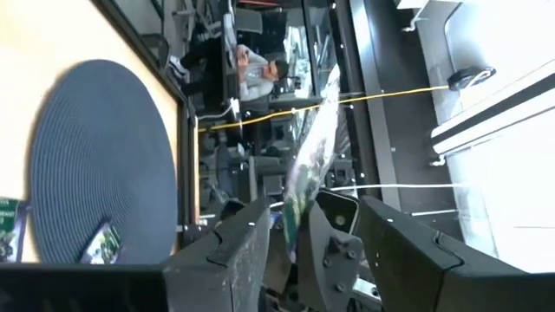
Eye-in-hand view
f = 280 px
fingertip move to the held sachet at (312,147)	1 centimeter right; 1 centimeter up; 4 centimeters forward
